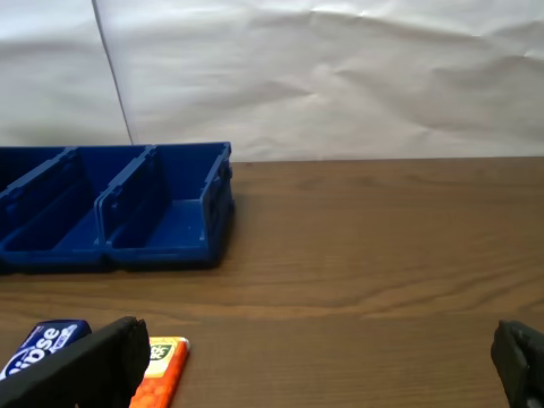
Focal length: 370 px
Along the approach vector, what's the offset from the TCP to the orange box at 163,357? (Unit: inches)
4.3 in
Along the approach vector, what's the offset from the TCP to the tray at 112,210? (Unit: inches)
9.1 in
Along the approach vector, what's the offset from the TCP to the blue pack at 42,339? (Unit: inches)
4.3 in
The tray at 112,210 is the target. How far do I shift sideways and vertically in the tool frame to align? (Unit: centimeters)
20.6 cm left and 9.5 cm down
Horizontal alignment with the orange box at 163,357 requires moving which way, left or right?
left
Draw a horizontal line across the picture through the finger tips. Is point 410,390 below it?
yes
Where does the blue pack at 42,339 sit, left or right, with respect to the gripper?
left
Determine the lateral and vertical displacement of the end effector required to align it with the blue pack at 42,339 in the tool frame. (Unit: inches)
8.0 in left and 5.3 in down
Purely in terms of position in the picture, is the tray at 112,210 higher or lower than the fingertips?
higher
